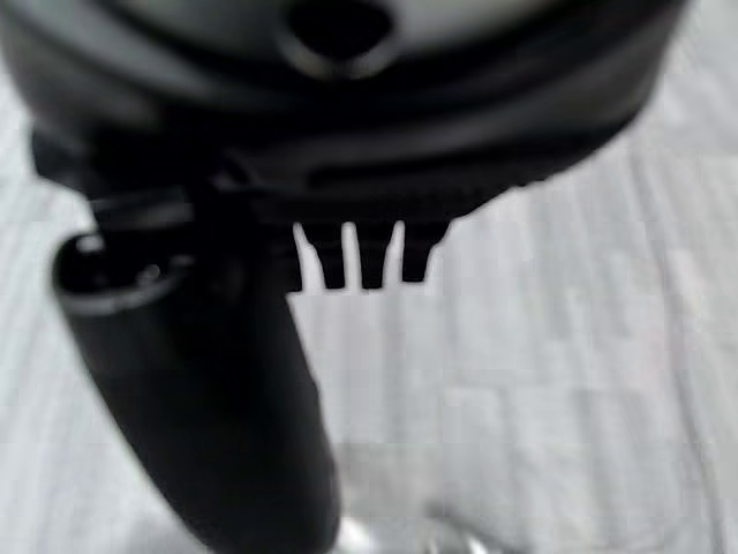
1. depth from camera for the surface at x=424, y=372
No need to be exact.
66cm
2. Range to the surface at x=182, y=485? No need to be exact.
7cm
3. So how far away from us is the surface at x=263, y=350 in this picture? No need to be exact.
6cm
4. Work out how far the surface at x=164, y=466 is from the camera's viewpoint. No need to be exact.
6cm
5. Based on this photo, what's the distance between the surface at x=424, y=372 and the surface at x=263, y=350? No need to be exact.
63cm
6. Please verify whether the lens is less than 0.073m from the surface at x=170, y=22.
yes
